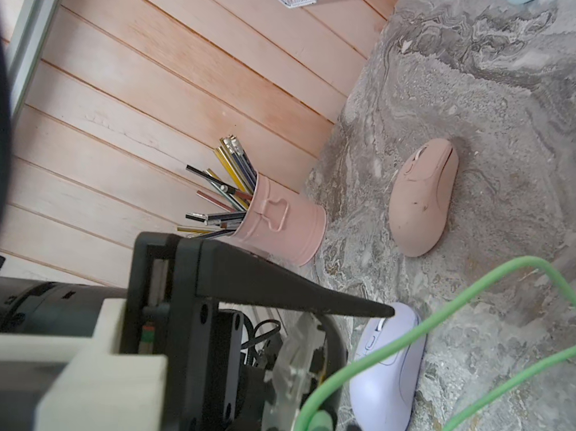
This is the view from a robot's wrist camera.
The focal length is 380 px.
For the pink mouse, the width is 5 cm.
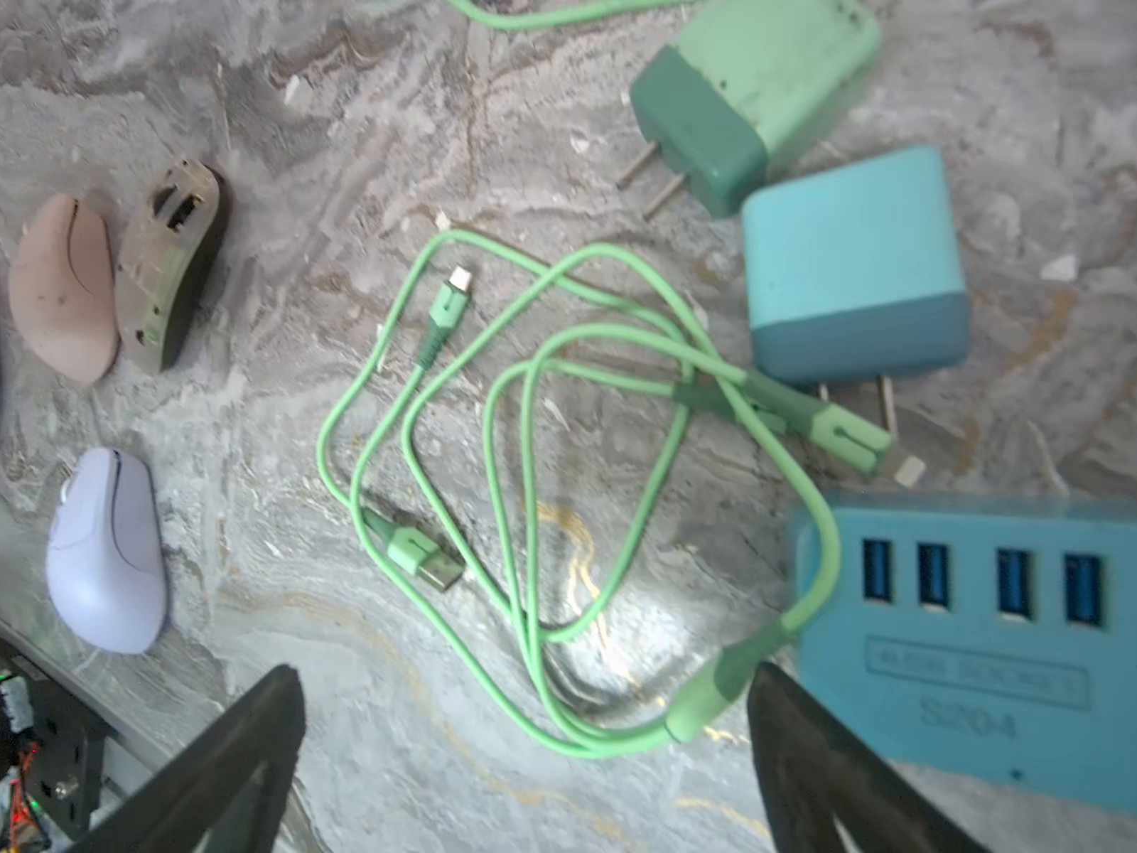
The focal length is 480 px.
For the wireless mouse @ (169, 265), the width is 5 cm.
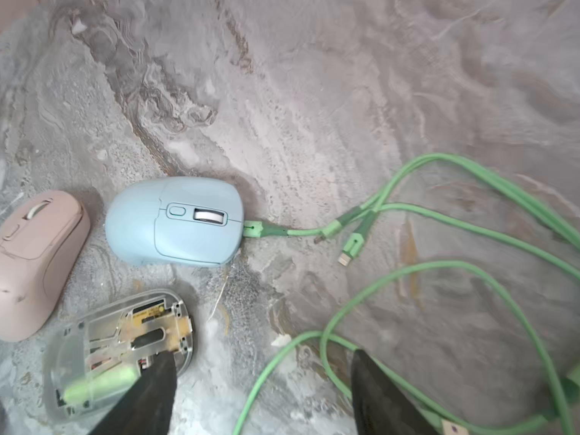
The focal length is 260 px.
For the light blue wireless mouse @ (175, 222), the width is 6 cm.
